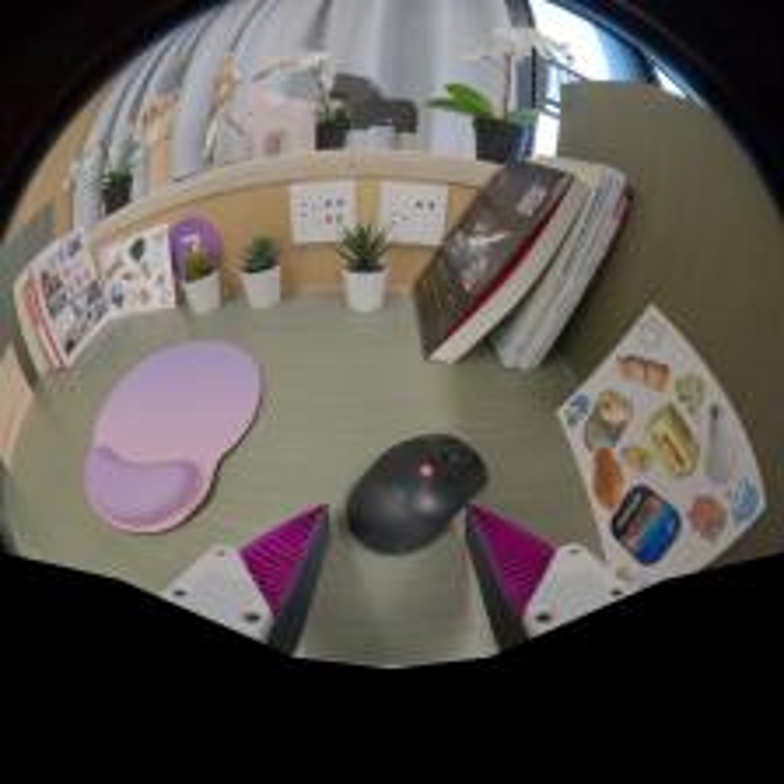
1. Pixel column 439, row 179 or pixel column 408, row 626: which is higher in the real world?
It's pixel column 439, row 179.
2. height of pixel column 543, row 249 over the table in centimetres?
Its height is 14.2 cm.
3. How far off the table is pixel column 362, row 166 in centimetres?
Its height is 18.8 cm.
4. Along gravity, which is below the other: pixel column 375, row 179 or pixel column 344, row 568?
It's pixel column 344, row 568.
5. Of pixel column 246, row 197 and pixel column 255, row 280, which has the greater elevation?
It's pixel column 246, row 197.
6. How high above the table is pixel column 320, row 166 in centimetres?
Its height is 19.0 cm.
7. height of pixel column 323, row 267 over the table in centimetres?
Its height is 3.5 cm.
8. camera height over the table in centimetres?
The camera is at 20.5 cm.
